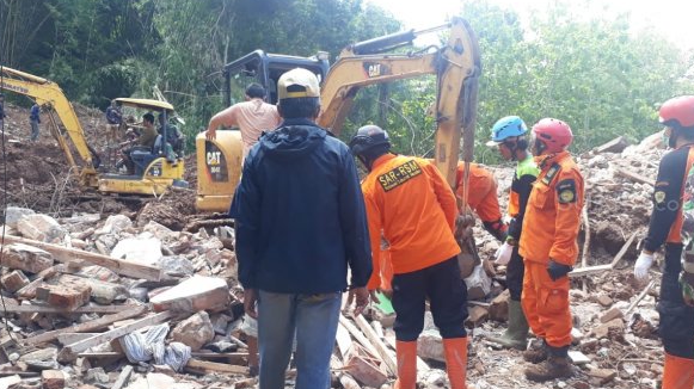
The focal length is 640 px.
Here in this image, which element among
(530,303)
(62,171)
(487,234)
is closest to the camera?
(530,303)

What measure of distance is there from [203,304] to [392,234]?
6.11 feet

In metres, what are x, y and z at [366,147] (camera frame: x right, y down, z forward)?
(0.13, -0.31, 4.26)

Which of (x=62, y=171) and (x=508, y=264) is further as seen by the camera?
(x=62, y=171)

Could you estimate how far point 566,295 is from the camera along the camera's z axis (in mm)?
4796

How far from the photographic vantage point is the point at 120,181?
1222cm

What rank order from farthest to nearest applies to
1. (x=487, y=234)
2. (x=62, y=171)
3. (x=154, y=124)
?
(x=62, y=171) → (x=154, y=124) → (x=487, y=234)

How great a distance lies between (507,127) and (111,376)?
3754mm

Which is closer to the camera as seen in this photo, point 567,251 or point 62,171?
point 567,251

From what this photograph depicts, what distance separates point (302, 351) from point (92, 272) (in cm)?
338

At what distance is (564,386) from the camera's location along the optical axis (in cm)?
484

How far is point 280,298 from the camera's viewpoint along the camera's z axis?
3176mm

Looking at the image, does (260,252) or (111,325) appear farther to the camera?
(111,325)

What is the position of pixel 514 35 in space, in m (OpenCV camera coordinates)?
(6.82, -6.51, 26.31)

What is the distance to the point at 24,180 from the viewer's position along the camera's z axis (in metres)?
13.6

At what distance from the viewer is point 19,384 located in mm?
4103

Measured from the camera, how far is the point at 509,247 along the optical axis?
5580 mm

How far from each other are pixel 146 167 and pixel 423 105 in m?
6.64

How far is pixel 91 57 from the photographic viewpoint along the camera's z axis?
26.9m

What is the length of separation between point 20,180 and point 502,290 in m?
10.5

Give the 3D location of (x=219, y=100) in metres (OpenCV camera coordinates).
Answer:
(-4.07, -2.99, 20.33)

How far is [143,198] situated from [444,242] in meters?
9.17

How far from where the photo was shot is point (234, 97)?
17.3 m
